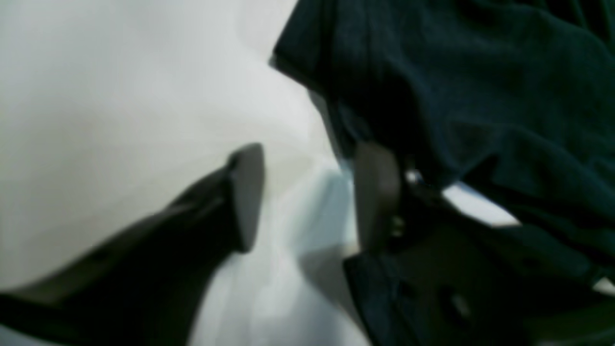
1. Tell me how far into the scene the table located at (95, 95) sits, measured from the camera.
10.9 cm
2. Tell me how far into the scene point (29, 165) sits, measured from the camera.
10.7 cm
3. Tell me how far into the scene point (525, 190) sits, measured from the camera.
13.0 cm
4. Tell me how far into the scene point (158, 31) sits, measured from the camera.
11.1 cm
5. Tell me how far into the scene point (345, 188) sits, measured from the camera.
13.0 cm
6. Tell me how far into the scene point (201, 328) sits, measured from the camera.
12.2 cm
7. What's the z-distance of point (442, 164) from the camera?
12.0 cm
8. What's the camera depth reading for point (352, 244)?
13.2 cm
